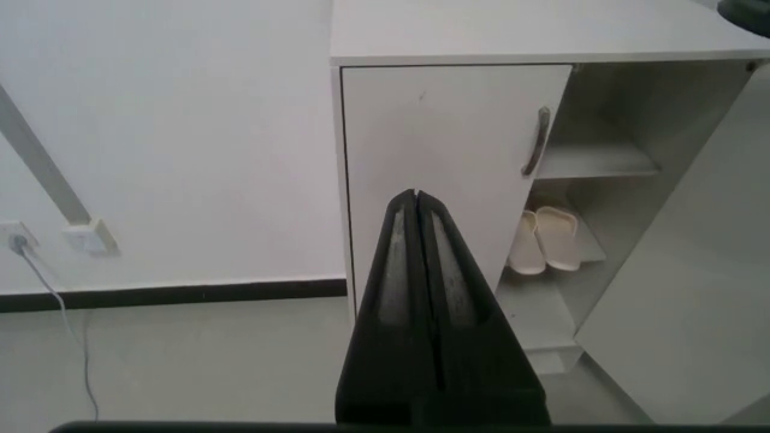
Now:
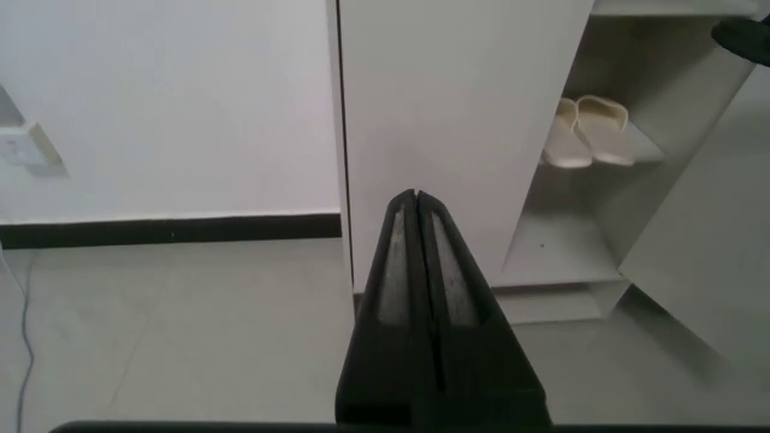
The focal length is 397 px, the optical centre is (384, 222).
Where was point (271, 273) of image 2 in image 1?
[288, 331]
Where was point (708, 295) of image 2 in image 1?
[635, 371]
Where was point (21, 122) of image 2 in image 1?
[88, 220]
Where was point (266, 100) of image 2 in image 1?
[287, 201]
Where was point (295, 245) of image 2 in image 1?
[308, 304]
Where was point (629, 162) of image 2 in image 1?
[575, 268]
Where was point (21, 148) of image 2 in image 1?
[87, 240]
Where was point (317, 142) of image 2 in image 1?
[327, 228]
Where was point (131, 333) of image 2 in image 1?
[176, 386]
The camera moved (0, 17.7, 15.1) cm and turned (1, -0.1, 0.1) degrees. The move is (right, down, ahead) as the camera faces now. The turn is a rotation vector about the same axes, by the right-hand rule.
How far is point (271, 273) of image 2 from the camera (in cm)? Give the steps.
Same point in image 1: (288, 331)
Lens distortion: small
Corrected for the turn = (288, 331) rotated by (-1, 0.1, -0.1) degrees = (288, 339)
Parallax in y = 339 - 273 = 66 px
Pixels from centre = 339 - 222 = 117 px
Depth = (focal length × move down - pixels from centre × move ahead) / parallax = (397 × 17.7 - 117 × 15.1) / 66 = (7026.9 - 1766.7) / 66 = 5260.2 / 66 = 79.7 cm
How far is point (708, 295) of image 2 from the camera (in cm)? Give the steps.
Same point in image 1: (635, 371)
Lens distortion: small
Corrected for the turn = (635, 371) rotated by (-1, 0.1, -0.1) degrees = (638, 379)
Parallax in y = 379 - 295 = 84 px
Pixels from centre = 379 - 222 = 157 px
Depth = (focal length × move down - pixels from centre × move ahead) / parallax = (397 × 17.7 - 157 × 15.1) / 84 = (7026.9 - 2370.7) / 84 = 4656.2 / 84 = 55.4 cm
